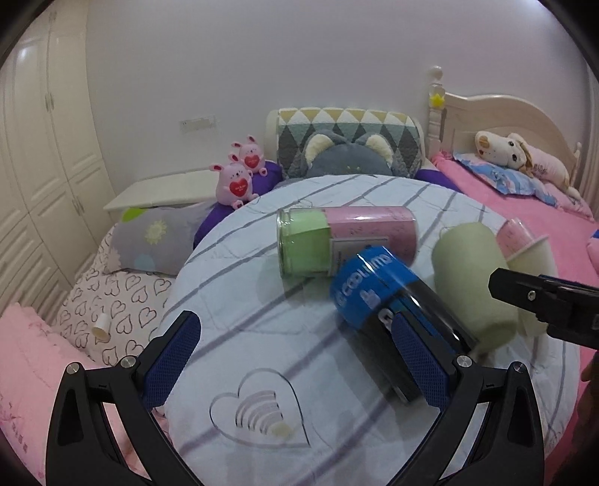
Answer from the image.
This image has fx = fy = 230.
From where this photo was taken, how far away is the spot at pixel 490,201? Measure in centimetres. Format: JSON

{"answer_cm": 63.5}

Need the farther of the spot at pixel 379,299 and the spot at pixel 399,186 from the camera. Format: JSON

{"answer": "spot at pixel 399,186"}

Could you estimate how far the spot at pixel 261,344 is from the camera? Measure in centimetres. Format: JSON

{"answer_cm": 17.0}

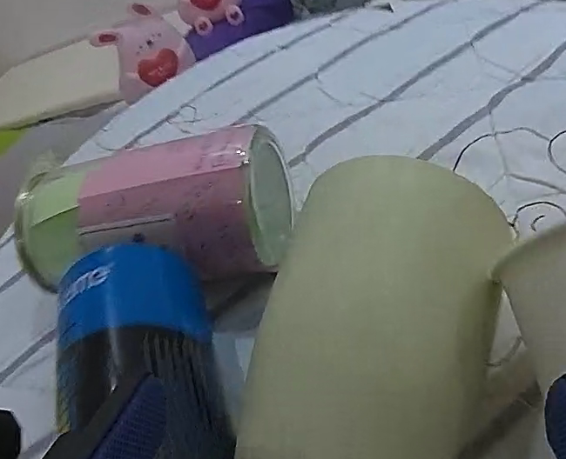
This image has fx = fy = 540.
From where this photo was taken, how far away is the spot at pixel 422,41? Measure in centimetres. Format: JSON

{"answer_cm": 35.1}

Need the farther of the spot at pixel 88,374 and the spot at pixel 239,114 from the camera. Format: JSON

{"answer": "spot at pixel 239,114"}

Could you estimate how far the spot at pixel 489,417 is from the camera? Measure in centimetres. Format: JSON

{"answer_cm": 16.8}

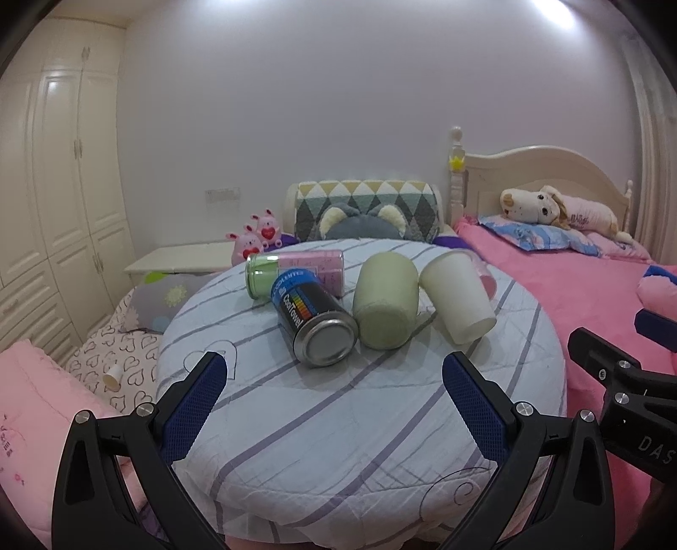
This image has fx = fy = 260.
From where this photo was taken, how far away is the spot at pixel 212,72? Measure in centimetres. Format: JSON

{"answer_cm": 100.5}

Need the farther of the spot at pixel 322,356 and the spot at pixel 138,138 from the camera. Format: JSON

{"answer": "spot at pixel 138,138"}

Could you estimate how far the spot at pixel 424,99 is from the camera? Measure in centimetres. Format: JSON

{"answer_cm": 100.9}

